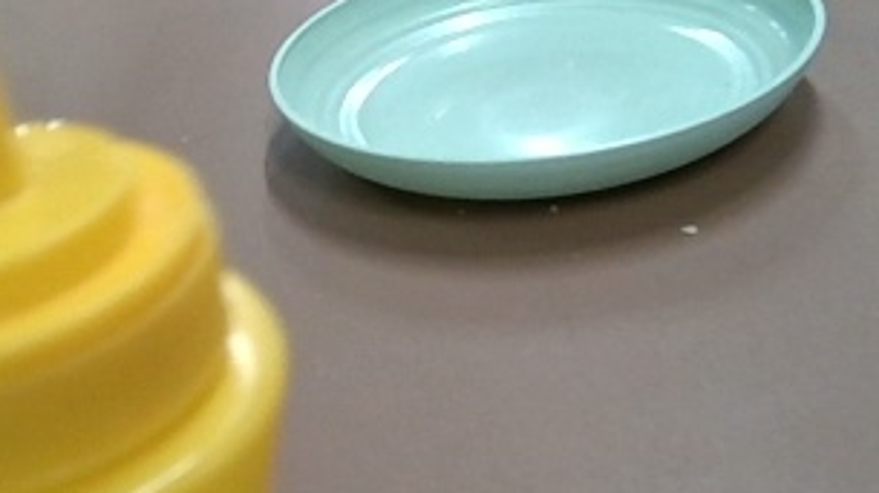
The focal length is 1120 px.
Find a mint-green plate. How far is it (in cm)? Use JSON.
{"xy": [554, 67], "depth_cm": 42.6}
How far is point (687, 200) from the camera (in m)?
0.34
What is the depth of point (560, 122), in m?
0.39
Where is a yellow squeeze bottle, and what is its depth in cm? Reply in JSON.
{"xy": [15, 367], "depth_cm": 7.0}
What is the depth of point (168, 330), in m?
0.08
